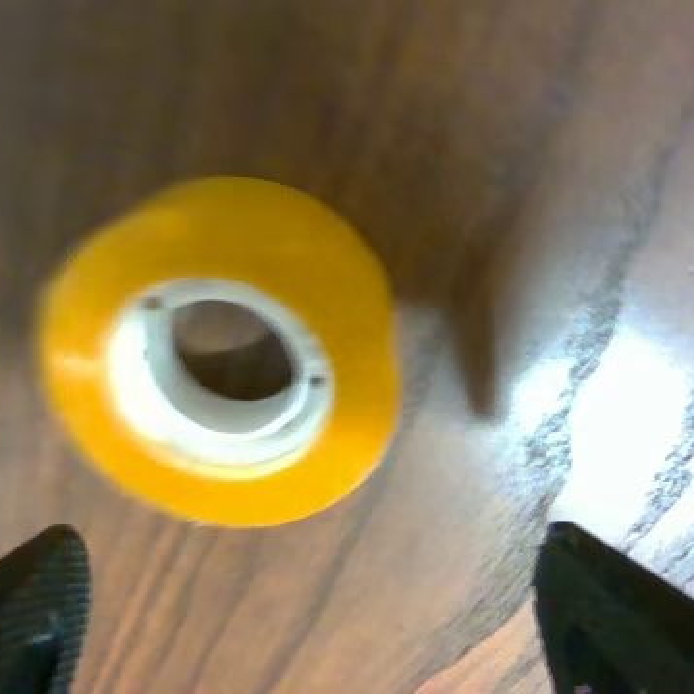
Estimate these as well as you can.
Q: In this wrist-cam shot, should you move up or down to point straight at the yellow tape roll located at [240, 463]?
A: up
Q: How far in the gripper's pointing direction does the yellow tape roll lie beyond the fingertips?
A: approx. 0.5 in
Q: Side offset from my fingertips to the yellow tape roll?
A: 0.4 in left
